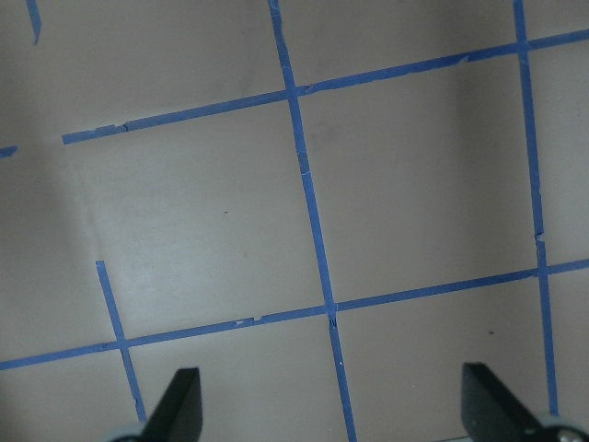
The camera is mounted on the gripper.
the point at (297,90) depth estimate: 0.441 m.
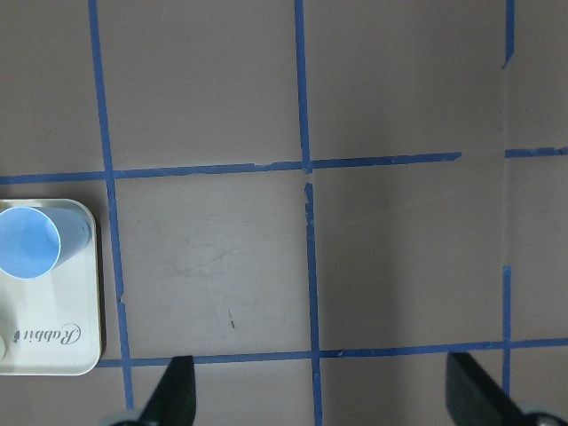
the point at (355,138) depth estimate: 0.492 m.
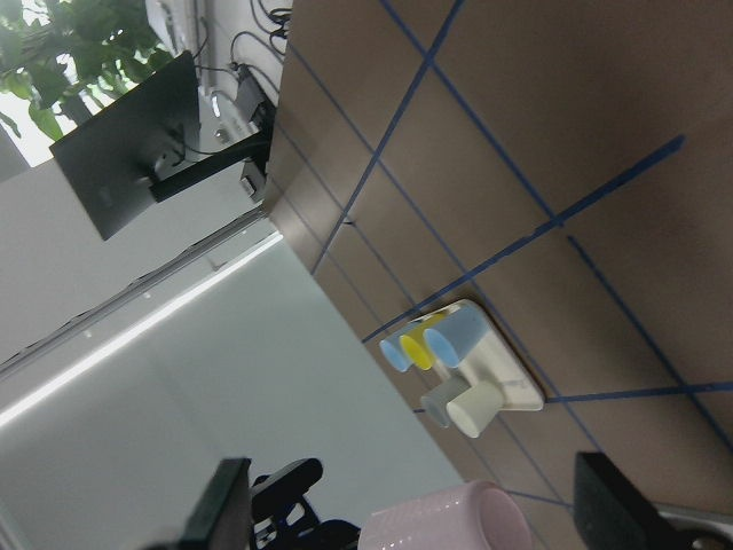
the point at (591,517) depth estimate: 0.135 m.
